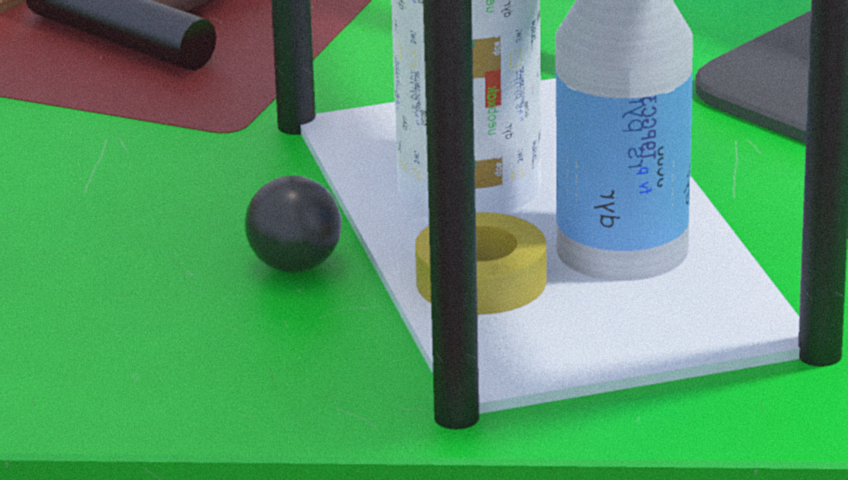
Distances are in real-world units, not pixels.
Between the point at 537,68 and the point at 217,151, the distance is 0.17 m.
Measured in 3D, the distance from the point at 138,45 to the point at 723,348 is 0.40 m.
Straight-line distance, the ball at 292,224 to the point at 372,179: 0.10 m.
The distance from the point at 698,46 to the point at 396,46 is 0.23 m.
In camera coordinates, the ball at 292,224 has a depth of 1.37 m.
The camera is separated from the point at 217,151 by 1.50 m.
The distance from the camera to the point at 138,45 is 1.58 m.
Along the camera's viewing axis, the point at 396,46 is 1.41 m out.
